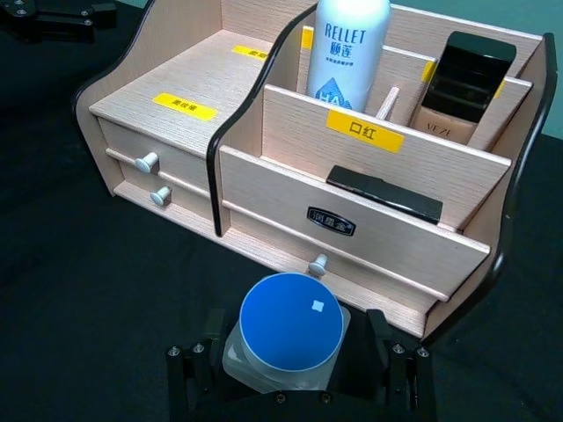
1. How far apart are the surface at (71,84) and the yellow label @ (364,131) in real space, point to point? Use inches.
14.8 inches.
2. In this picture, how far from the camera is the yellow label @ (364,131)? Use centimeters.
21.9 centimeters.
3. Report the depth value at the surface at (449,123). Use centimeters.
22.3 centimeters.
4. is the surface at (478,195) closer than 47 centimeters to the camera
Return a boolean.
True
